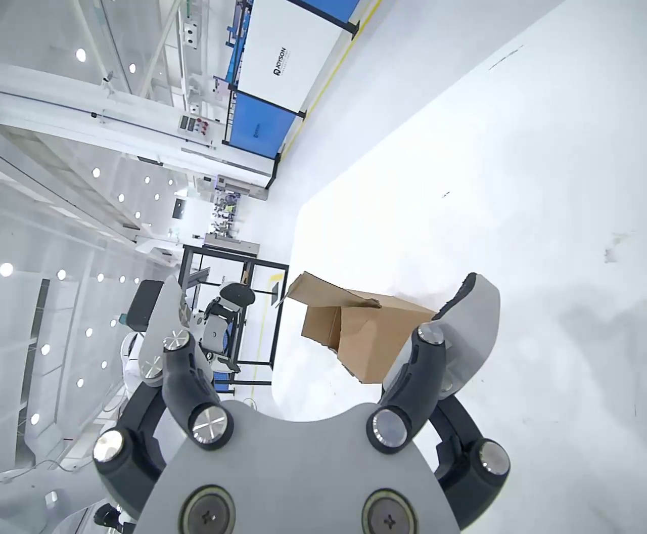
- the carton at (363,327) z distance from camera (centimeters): 25
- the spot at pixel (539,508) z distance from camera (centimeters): 14
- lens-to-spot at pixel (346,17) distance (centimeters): 215
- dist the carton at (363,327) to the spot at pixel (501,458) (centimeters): 18
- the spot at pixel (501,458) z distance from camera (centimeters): 6
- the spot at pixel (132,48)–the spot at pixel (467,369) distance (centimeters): 597
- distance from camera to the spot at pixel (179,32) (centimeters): 369
